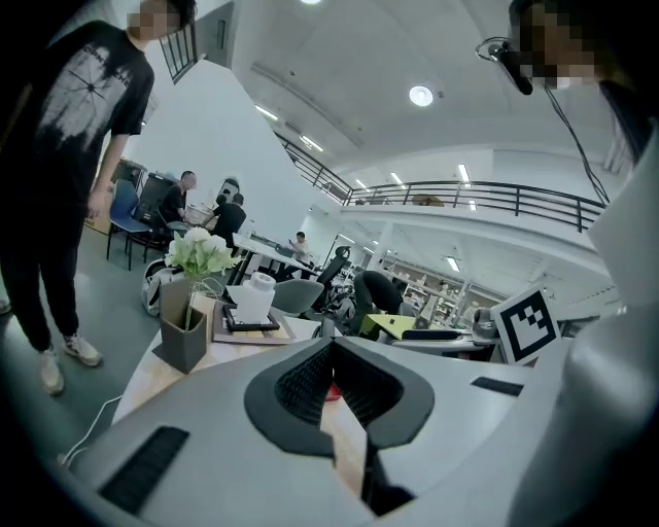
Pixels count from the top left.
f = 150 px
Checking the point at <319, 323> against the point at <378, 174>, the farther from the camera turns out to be the point at <378, 174>.
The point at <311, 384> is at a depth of 0.08 metres.
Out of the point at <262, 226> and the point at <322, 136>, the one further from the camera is the point at <322, 136>.
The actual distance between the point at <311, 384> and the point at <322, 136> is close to 6.11 metres.
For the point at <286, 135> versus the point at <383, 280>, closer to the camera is the point at <383, 280>.
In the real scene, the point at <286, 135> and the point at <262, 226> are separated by 3.47 metres, point to point.
